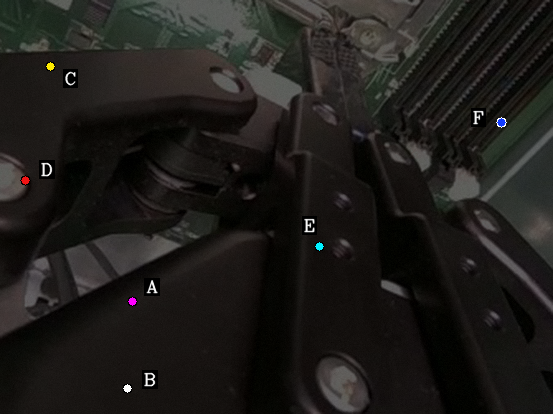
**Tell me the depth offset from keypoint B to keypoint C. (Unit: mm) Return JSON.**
{"answer_mm": 30}

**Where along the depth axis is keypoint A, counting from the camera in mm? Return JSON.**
{"answer_mm": 73}

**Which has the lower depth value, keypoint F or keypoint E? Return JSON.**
{"answer": "keypoint E"}

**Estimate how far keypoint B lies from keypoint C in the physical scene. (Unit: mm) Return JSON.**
{"answer_mm": 52}

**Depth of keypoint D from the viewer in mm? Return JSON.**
{"answer_mm": 74}

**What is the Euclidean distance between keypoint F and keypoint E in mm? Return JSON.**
{"answer_mm": 144}

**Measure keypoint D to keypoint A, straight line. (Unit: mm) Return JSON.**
{"answer_mm": 18}

